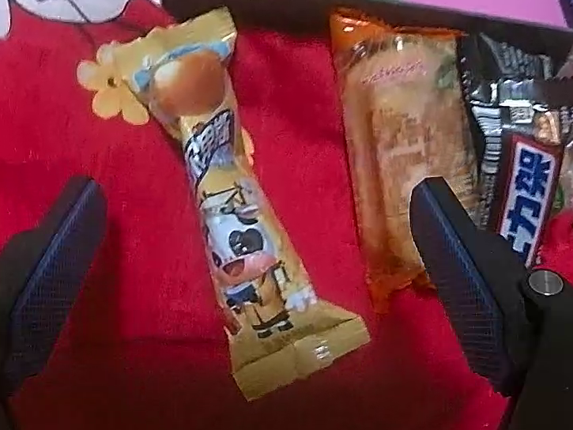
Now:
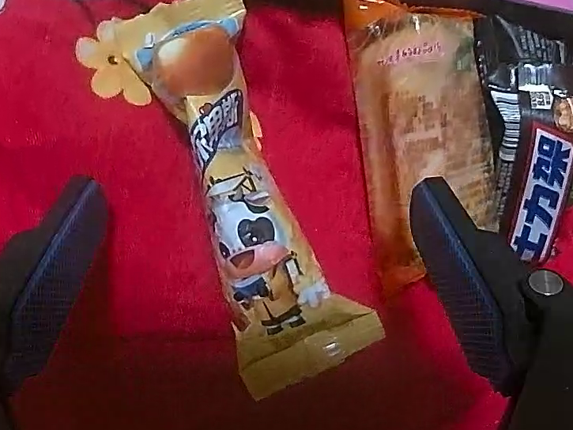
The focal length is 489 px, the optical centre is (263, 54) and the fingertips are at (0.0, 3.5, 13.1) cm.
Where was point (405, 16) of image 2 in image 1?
[388, 37]
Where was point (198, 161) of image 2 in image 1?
[191, 177]
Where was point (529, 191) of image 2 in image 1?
[512, 202]
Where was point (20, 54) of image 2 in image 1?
[25, 79]
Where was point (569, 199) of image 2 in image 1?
[552, 209]
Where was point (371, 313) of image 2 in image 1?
[356, 318]
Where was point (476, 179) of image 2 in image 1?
[459, 191]
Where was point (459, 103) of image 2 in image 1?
[442, 119]
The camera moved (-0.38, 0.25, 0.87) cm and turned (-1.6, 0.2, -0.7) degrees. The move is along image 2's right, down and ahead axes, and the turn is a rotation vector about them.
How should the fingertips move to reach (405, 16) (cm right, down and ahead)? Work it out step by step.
Same point in image 1: (388, 37)
Lens distortion: too large to triangulate
Depth by eye ≈ 14.9 cm
Right of the camera ≈ 4.5 cm
Down from the camera ≈ -1.2 cm
From the fingertips = (right, down, depth) - fingertips = (4.5, -1.2, 14.9) - (0.0, 3.5, 13.1) = (4.5, -4.7, 1.8) cm
Between the fingers? no
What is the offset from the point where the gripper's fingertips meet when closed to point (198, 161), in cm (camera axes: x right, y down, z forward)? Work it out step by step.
Same point in image 1: (191, 177)
Lens distortion: small
Corrected for the turn = (191, 177) rotated by (1.6, -0.2, 0.7) degrees = (188, 162)
Parallax in x = 188 - 198 = -10 px
Pixels from centre = 188 - 263 = -75 px
Depth = (focal length · move right - pixels from centre · move ahead) / parallax = (489 · (-0.38) - (-75) · 0.87) / (-10) = (-185.82 - (-65.25)) / (-10) = -120.57 / (-10) = 12.1 cm
Right of the camera = (x - centre x) · depth / focal length = (198 - 263) · 12.1 / 489 = -1.6 cm
Down from the camera = (y - centre y) · depth / focal length = (161 - 54) · 12.1 / 489 = 2.6 cm
From the fingertips = (right, down, depth) - fingertips = (-1.6, 2.6, 12.1) - (0.0, 3.5, 13.1) = (-1.6, -0.9, -1.0) cm
Between the fingers? yes
